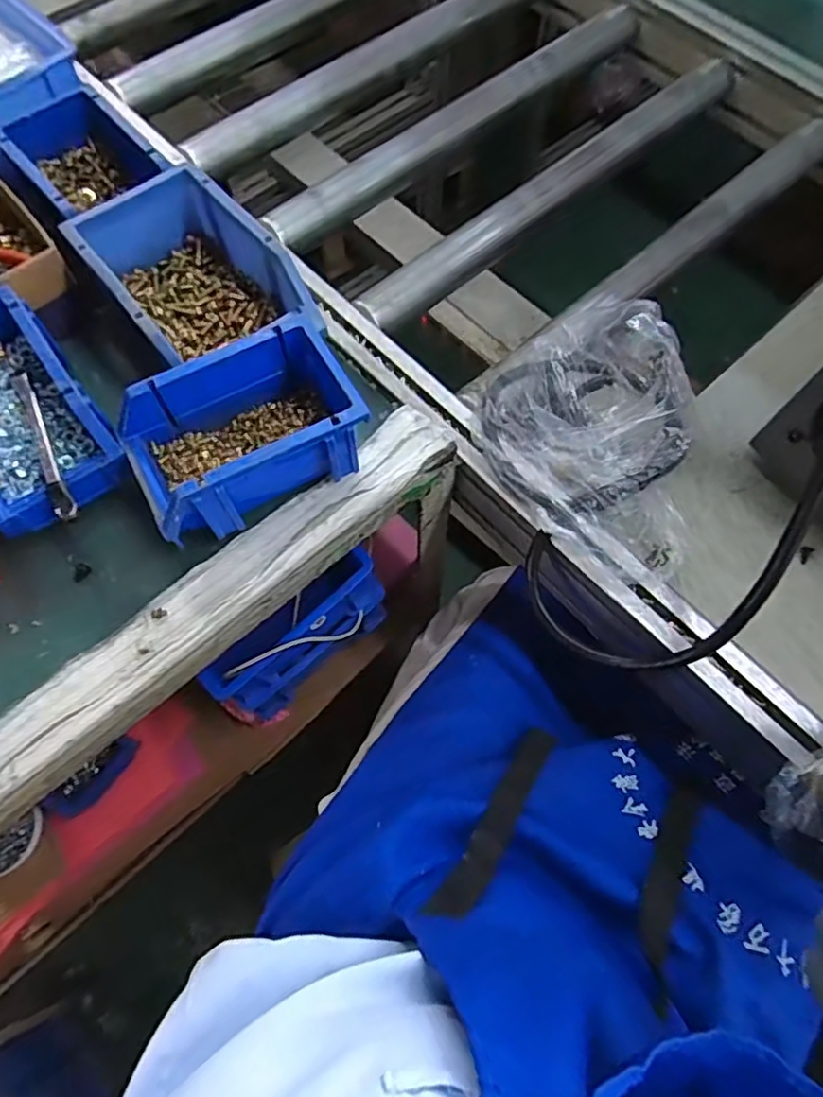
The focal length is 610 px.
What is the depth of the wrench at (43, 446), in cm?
44.4
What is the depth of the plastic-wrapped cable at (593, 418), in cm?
49.2
